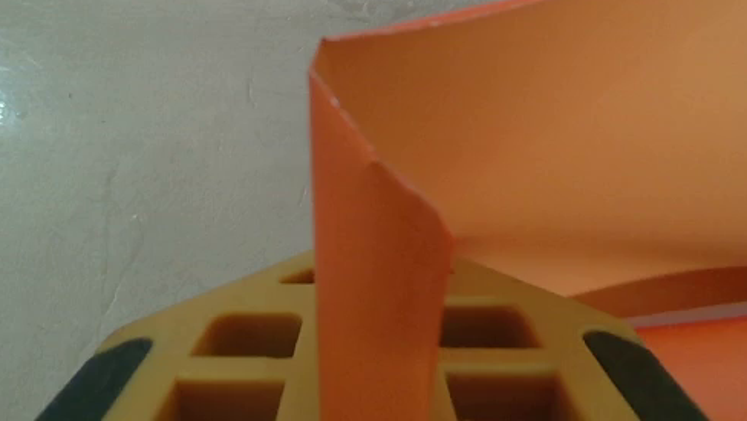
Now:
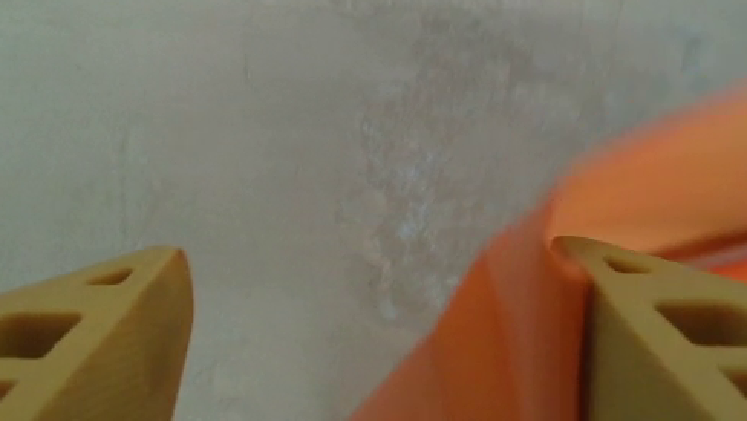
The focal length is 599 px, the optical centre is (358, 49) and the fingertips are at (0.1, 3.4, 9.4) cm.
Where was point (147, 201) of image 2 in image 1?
[132, 237]
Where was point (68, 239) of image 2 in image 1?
[43, 282]
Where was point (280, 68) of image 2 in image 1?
[286, 82]
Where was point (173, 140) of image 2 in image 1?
[164, 167]
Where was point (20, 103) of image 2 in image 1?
[7, 136]
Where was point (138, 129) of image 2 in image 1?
[127, 158]
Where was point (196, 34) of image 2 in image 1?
[196, 52]
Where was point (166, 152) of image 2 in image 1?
[155, 181]
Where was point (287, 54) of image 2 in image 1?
[294, 67]
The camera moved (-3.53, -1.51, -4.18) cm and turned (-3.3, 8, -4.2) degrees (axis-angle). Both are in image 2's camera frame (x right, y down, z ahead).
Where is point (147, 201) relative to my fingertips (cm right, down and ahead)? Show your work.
In image 1: (132, 237)
Lens distortion: small
Corrected for the turn = (132, 237) rotated by (3.3, -8, 4.2) degrees = (22, 190)
Shift in x = 22 - 147 = -125 px
Pixels from centre = 22 - 358 = -336 px
Depth = (focal length · move right - pixels from centre · move ahead) / shift = (599 · (-3.53) - (-336) · (-4.18)) / (-125) = (-2114.47 - 1404.48) / (-125) = -3518.95 / (-125) = 28.2 cm
Right of the camera = (x - centre x) · depth / focal length = (147 - 358) · 28.2 / 599 = -9.9 cm
Down from the camera = (y - centre y) · depth / focal length = (201 - 49) · 28.2 / 599 = 7.2 cm
Offset = (right, down, depth) - fingertips = (-9.9, 7.2, 28.2) - (0.1, 3.4, 9.4) = (-10.0, 3.8, 18.8) cm
If I closed now, would that point be between the fingertips? no
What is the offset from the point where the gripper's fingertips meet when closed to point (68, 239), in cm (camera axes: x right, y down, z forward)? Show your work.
In image 1: (43, 282)
Lens distortion: small
Corrected for the turn = (43, 282) rotated by (3.3, -8, 4.2) degrees = (-82, 234)
Shift in x = -82 - 68 = -150 px
Pixels from centre = -82 - 358 = -440 px
Depth = (focal length · move right - pixels from centre · move ahead) / shift = (599 · (-3.53) - (-440) · (-4.18)) / (-150) = (-2114.47 - 1839.2) / (-150) = -3953.67 / (-150) = 26.4 cm
Right of the camera ≈ -12.9 cm
Down from the camera ≈ 8.4 cm
Offset = (right, down, depth) - fingertips = (-12.9, 8.4, 26.4) - (0.1, 3.4, 9.4) = (-13.0, 5.0, 17.0) cm
If I closed now, would that point be between the fingertips? no
